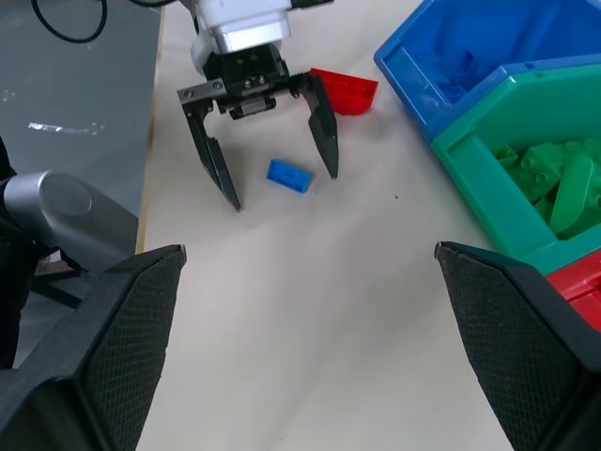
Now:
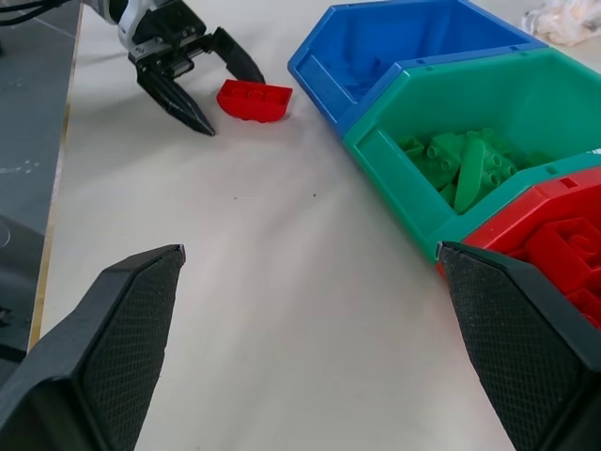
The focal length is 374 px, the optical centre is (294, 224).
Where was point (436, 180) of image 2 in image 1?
[529, 194]
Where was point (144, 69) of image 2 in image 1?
moved
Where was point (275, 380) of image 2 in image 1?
[354, 382]
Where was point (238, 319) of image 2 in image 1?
[318, 318]
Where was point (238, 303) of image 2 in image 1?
[319, 301]
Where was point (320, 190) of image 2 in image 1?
[402, 192]
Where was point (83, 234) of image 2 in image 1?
[173, 218]
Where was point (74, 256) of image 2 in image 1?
[166, 239]
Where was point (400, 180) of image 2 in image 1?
[494, 194]
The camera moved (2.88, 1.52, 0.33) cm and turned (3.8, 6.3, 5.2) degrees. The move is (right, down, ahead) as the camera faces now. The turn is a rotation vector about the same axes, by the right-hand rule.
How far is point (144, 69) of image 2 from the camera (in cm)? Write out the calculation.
Same point in image 1: it moved, so can't triangulate
Depth by eye ≈ 30.6 cm
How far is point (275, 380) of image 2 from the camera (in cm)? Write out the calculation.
Same point in image 1: (354, 382)
Lens distortion: small
Corrected for the turn = (354, 382) rotated by (-3.8, -6.3, -5.2) degrees = (329, 405)
Parallax in x = 329 − 275 = 54 px
Pixels from centre = 329 − 294 = 35 px
Depth = (focal length × move right − pixels from centre × move ahead) ÷ parallax = (374 × 2.88 − 35 × 0.33) ÷ 54 = (1077.12 − 11.55) ÷ 54 = 1065.57 ÷ 54 = 19.7 cm
